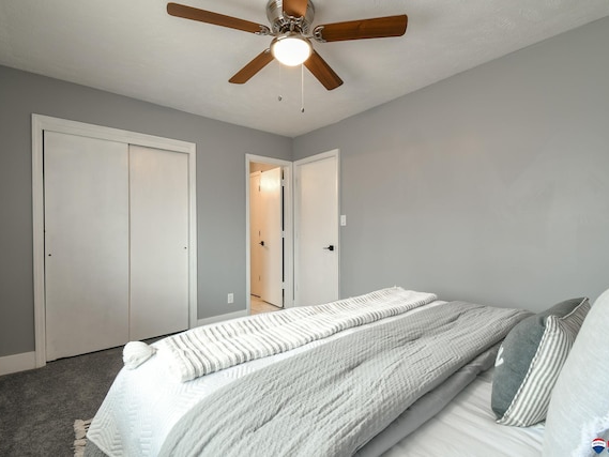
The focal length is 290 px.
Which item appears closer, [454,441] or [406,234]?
[454,441]

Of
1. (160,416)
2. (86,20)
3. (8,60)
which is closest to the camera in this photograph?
(160,416)

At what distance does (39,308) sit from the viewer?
97.6 inches

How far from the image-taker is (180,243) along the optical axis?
3.20 metres

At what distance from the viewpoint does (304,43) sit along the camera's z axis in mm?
1545

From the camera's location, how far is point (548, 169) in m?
1.92

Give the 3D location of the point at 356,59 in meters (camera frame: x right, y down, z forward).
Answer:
(0.40, -1.29, 2.16)

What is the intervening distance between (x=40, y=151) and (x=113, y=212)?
28.1 inches

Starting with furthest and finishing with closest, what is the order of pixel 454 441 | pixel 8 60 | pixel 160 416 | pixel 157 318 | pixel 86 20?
pixel 157 318 > pixel 8 60 > pixel 86 20 > pixel 160 416 > pixel 454 441

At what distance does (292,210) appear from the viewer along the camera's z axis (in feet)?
13.1

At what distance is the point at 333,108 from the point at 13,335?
3502 mm

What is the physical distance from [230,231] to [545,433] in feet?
10.8

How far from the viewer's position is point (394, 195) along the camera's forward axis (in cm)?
286

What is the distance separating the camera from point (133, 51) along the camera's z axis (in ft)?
6.96

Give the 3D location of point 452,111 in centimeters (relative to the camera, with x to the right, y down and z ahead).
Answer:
(128, -101, 242)

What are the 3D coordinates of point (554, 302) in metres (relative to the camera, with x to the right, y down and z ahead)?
(1.72, 0.51, 1.90)

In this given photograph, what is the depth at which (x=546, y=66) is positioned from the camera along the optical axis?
6.30ft

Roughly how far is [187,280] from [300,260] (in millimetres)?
1454

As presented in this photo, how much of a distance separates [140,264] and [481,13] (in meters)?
3.45

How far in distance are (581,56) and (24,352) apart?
466cm

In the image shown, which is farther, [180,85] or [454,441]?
[180,85]

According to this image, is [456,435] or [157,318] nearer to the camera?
[456,435]

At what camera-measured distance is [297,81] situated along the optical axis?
2.49m
